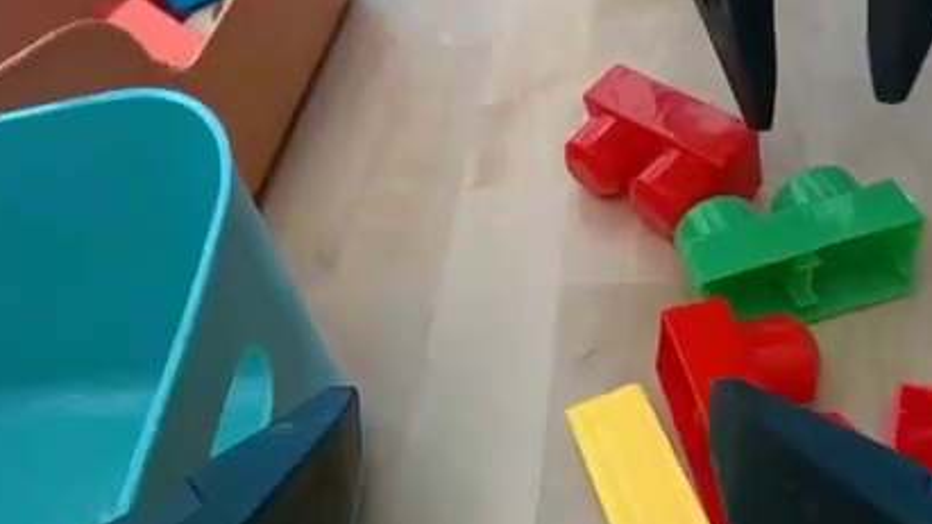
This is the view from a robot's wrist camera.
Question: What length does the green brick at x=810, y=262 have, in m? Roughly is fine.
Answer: My estimate is 0.06 meters.

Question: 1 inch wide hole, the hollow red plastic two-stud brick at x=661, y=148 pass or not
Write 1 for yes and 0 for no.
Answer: 0

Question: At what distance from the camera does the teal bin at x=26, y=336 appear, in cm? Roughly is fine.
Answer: The camera is 27 centimeters from the teal bin at x=26, y=336.

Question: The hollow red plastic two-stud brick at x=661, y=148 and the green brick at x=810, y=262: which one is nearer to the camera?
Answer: The closer one is the green brick.

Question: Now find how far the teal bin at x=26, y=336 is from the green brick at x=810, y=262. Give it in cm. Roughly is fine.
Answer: Roughly 27 centimeters in a straight line.

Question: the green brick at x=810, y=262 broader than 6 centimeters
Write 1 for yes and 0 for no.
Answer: 0

